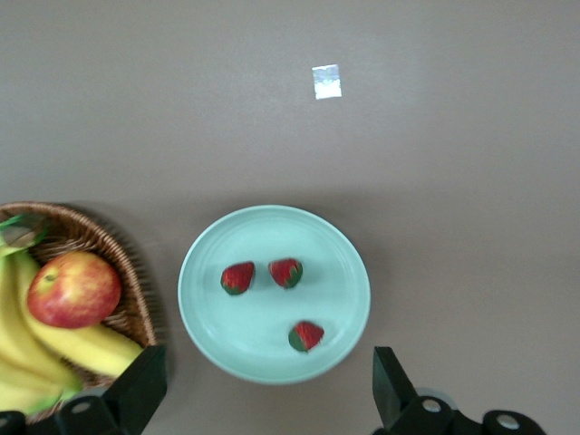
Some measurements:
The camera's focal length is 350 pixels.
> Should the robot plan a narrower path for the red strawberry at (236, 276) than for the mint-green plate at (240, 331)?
Yes.
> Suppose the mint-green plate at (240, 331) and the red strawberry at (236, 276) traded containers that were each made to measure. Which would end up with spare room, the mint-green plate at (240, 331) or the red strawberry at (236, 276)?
The red strawberry.
